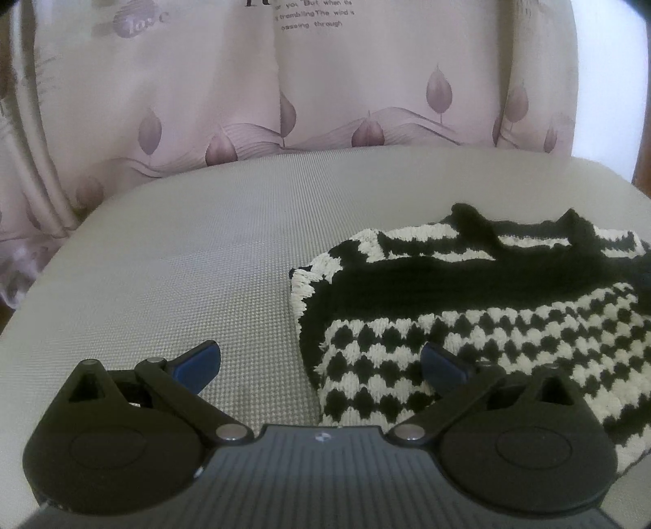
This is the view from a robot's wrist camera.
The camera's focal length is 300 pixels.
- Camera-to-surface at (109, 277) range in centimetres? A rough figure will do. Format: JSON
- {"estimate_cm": 28}
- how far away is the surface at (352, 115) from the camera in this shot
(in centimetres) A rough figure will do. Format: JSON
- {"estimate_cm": 43}
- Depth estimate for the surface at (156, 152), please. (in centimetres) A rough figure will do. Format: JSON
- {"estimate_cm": 43}
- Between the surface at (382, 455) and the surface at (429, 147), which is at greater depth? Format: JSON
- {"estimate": "surface at (429, 147)"}
